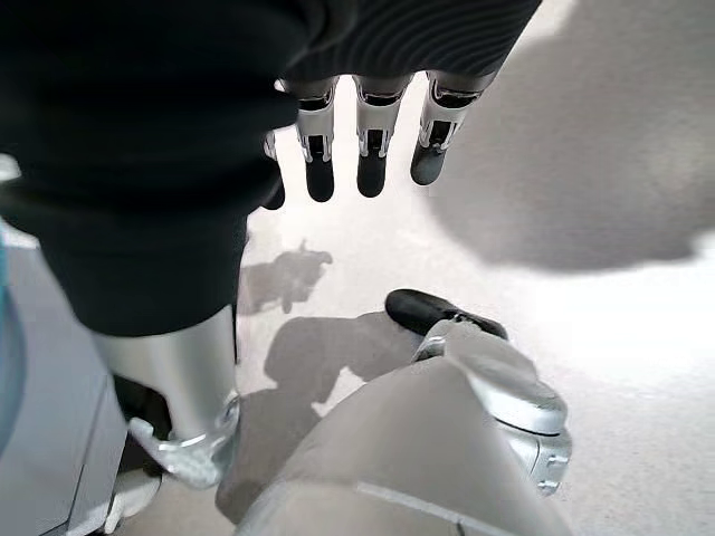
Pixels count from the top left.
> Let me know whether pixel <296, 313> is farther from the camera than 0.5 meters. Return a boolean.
true
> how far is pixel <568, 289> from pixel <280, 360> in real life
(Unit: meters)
about 0.547 meters
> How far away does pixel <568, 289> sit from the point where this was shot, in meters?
about 0.552 meters
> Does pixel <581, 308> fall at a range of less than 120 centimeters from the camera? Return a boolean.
true
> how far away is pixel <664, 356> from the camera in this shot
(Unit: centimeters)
about 50.5 centimeters
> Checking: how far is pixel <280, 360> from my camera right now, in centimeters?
about 72.0 centimeters
